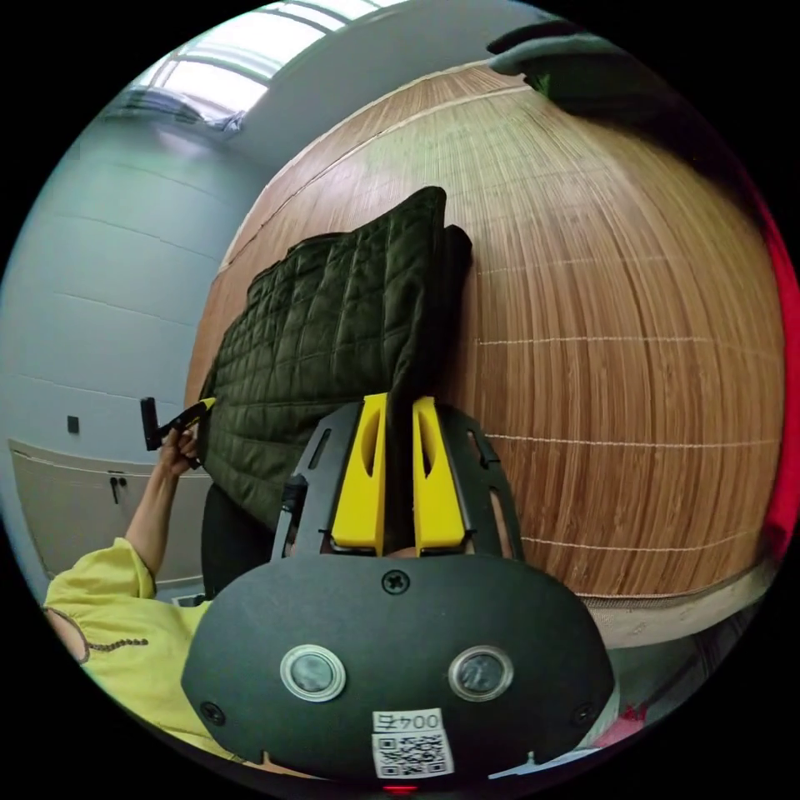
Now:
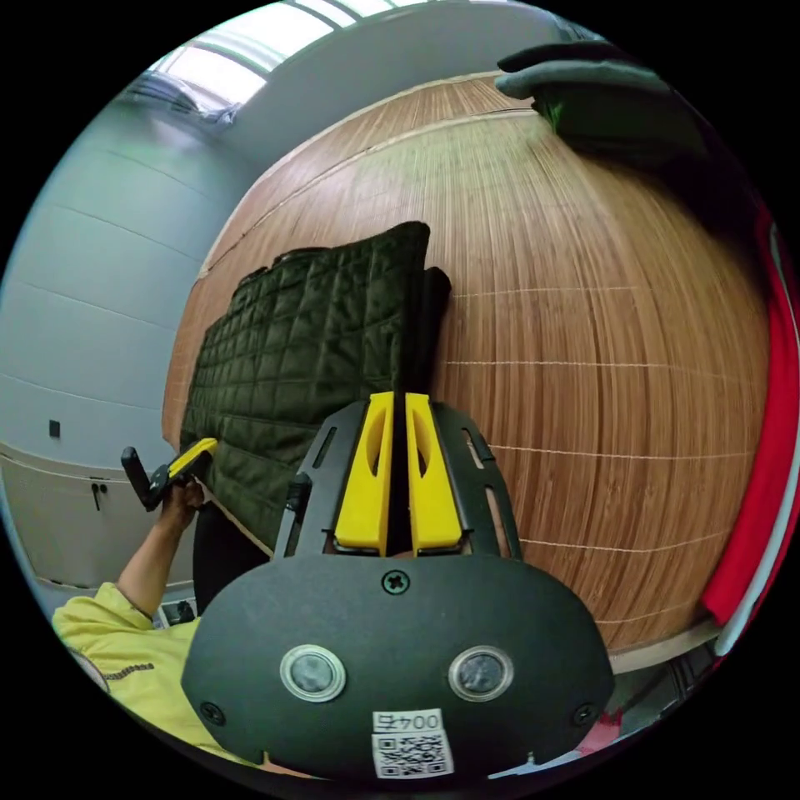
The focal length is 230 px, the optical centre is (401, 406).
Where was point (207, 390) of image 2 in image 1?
[224, 387]
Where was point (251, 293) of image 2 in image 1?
[266, 285]
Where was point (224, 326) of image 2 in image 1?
[241, 323]
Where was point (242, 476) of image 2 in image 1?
[258, 468]
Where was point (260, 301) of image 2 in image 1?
[276, 289]
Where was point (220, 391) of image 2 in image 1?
[236, 385]
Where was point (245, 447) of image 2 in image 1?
[261, 437]
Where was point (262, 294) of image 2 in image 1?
[277, 282]
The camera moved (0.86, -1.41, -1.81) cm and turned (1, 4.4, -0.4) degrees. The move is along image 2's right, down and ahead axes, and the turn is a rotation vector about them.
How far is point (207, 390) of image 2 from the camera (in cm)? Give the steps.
Same point in image 1: (224, 387)
Lens distortion: too large to triangulate
Depth: about 44.8 cm
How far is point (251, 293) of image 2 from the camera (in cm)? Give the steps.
Same point in image 1: (266, 285)
Lens distortion: too large to triangulate
Depth: about 39.7 cm
